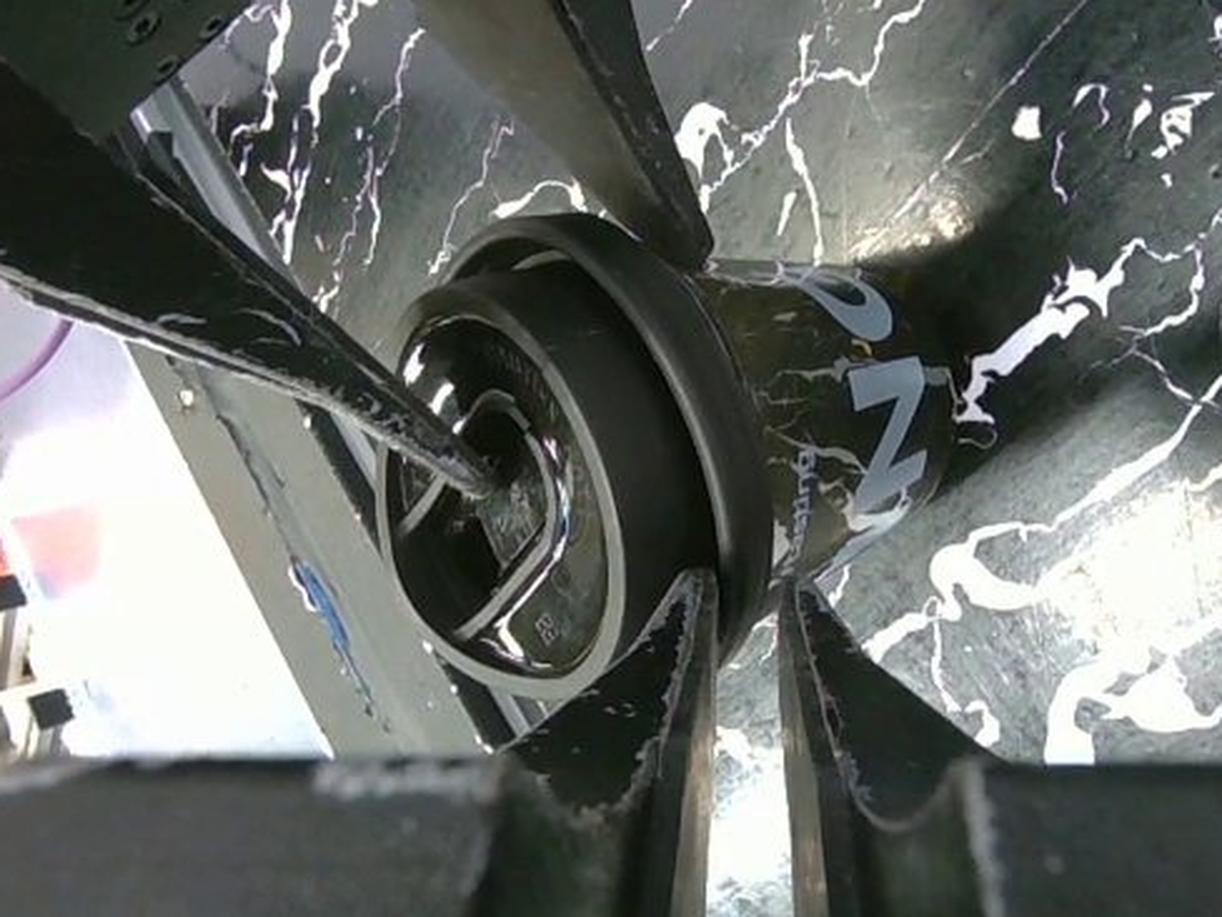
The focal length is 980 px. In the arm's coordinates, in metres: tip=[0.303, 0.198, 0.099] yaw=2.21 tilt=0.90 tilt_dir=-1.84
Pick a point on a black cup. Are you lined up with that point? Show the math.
Black cup: pixel (737, 419)
Where the gripper would land if lowered straight down: (749, 594)
Error right in the image ≈ -0.002 m
Error up in the image ≈ 0.026 m
Image right, in the arm's axes = (cos(yaw), sin(yaw)) = (cos(2.21), sin(2.21)) = (-0.597, 0.803)
Image up, in the arm's axes = (-sin(yaw), cos(yaw)) = (-0.803, -0.597)
Move = error right × image right + error up × image up = -0.002 × (-0.597, 0.803) + 0.026 × (-0.803, -0.597) = (-0.020, -0.017) m
Target = tip + move = (0.303, 0.198) + (-0.020, -0.017) = (0.283, 0.181) m
Distance to move = √((-0.020)² + (-0.017)²) = 0.026 m
Lined up (within 0.02 m)? 0.026 ≥ 0.02, so no
